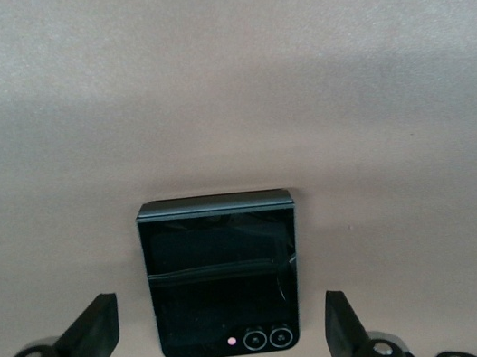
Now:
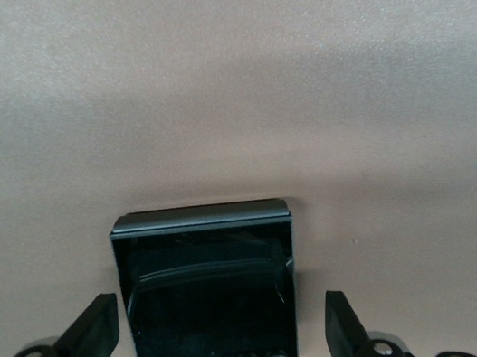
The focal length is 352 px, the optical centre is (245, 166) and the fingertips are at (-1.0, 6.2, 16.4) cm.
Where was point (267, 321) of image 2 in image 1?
[272, 297]
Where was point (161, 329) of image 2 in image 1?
[179, 303]
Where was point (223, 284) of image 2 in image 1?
[234, 264]
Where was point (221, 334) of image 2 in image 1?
[231, 309]
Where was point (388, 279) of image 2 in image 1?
[381, 263]
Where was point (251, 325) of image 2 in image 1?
[258, 301]
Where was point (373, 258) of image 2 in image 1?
[367, 243]
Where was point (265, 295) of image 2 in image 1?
[271, 274]
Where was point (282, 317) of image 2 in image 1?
[286, 294]
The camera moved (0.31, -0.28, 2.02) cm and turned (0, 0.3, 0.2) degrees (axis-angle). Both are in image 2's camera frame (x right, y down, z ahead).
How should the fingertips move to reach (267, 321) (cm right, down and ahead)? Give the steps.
Match in image 1: (272, 297)
Lens distortion: small
With the camera's turn undone = (272, 297) rotated by (0, -0.3, -0.2) degrees = (271, 297)
Disparity in y = 297 - 321 = -24 px
Pixels from centre = 297 - 166 = 131 px
Depth = (focal length × move down - pixels from centre × move ahead) / disparity = (352 × (-0.28) - 131 × 2.02) / (-24) = (-98.56 - 264.62) / (-24) = -363.18 / (-24) = 15.1 cm
Right of the camera = (x - centre x) × depth / focal length = (267 - 245) × 15.1 / 352 = 0.9 cm
Down from the camera = (y - centre y) × depth / focal length = (321 - 166) × 15.1 / 352 = 6.6 cm
Offset = (right, down, depth) - fingertips = (0.9, 6.6, 15.1) - (-1.0, 6.2, 16.4) = (1.9, 0.4, -1.3) cm
Between the fingers? yes
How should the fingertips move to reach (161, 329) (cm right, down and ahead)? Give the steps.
Match in image 1: (179, 303)
Lens distortion: small
With the camera's turn undone = (179, 303) rotated by (0, -0.3, -0.2) degrees = (178, 303)
Disparity in y = 303 - 329 = -26 px
Pixels from centre = 303 - 166 = 137 px
Depth = (focal length × move down - pixels from centre × move ahead) / disparity = (352 × (-0.28) - 137 × 2.02) / (-26) = (-98.56 - 276.74) / (-26) = -375.3 / (-26) = 14.4 cm
Right of the camera = (x - centre x) × depth / focal length = (161 - 245) × 14.4 / 352 = -3.4 cm
Down from the camera = (y - centre y) × depth / focal length = (329 - 166) × 14.4 / 352 = 6.7 cm
Offset = (right, down, depth) - fingertips = (-3.4, 6.7, 14.4) - (-1.0, 6.2, 16.4) = (-2.4, 0.5, -2.0) cm
Between the fingers? maybe
